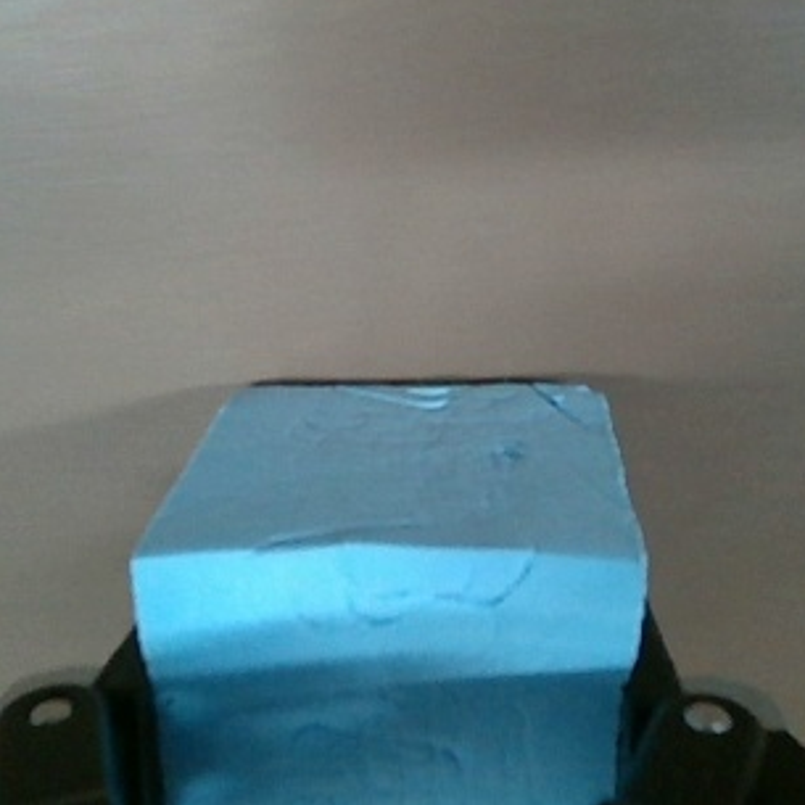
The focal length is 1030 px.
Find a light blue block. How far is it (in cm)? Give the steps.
Position in the image: (389, 579)
Edge pixels: (141, 638), (637, 638)
Apparent span = 637 - 141 = 496 px
Actual span ~ 5.7 cm
Distance from the camera = focal length * actual span / apparent span = 1030 * 5.7 / 496 = 11.8 cm
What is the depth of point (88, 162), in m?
0.164
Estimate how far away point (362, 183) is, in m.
0.166
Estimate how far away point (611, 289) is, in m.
0.171
